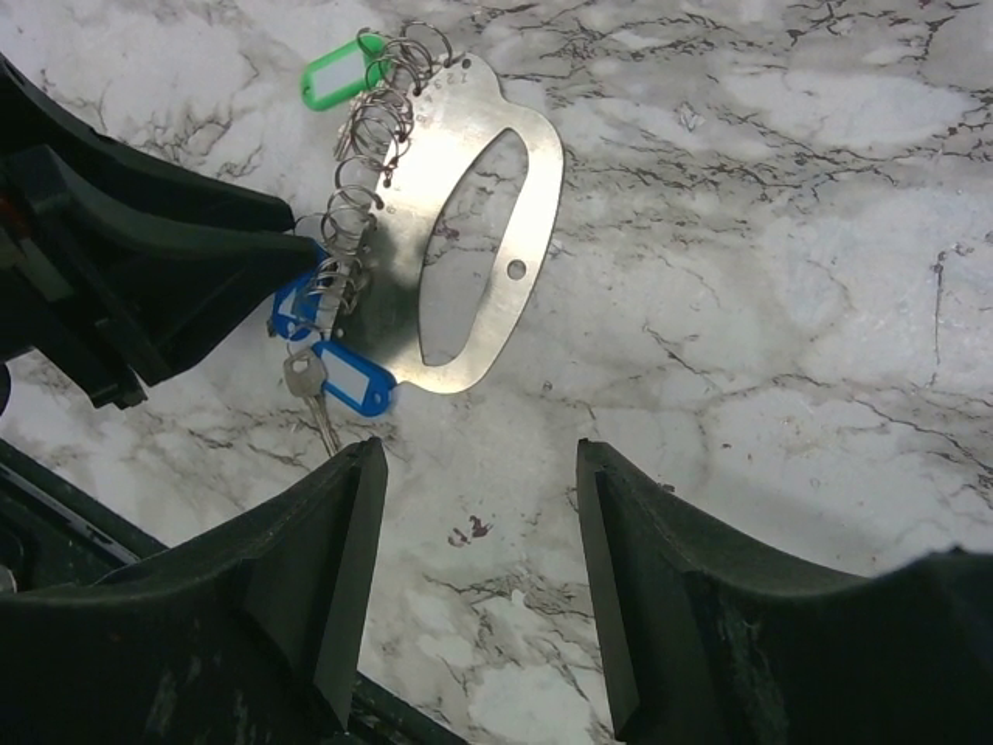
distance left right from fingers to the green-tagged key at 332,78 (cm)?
7.0 cm to the left.
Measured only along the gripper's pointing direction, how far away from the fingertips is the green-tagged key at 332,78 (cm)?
20.2 cm.
